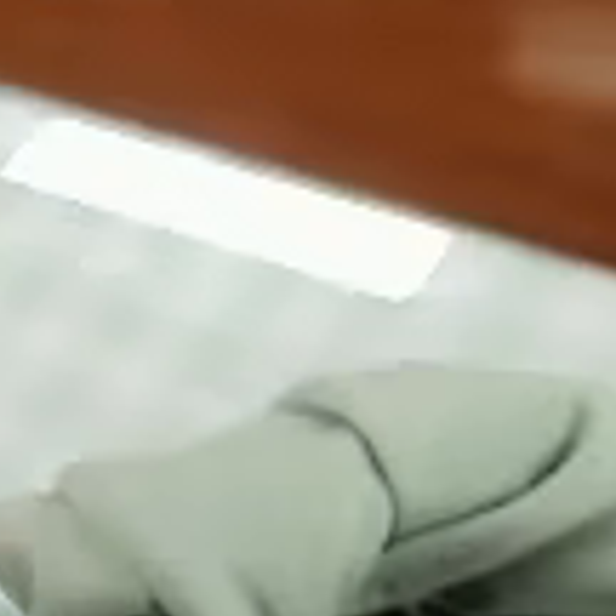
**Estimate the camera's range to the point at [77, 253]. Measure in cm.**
It's roughly 87.2 centimeters from the lens.

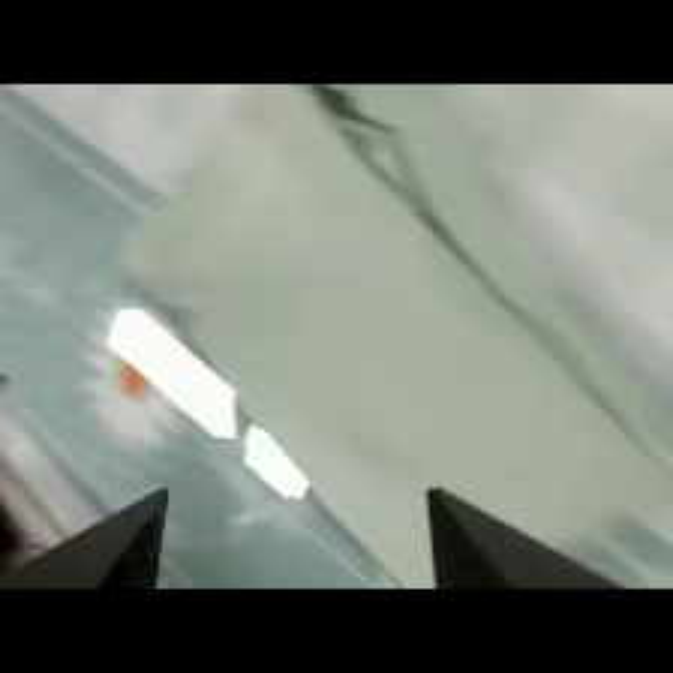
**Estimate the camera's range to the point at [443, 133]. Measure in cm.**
It's roughly 33.6 centimeters from the lens.

